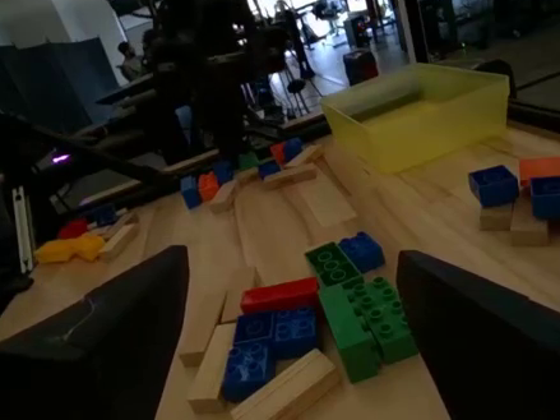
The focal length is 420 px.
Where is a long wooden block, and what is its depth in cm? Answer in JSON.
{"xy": [301, 172], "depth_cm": 59.3}
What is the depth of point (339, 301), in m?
0.301
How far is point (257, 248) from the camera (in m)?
0.472
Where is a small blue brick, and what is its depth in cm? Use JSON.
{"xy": [494, 183], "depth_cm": 36.0}
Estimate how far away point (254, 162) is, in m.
0.699
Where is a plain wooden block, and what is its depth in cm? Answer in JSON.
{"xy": [202, 322], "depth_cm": 36.3}
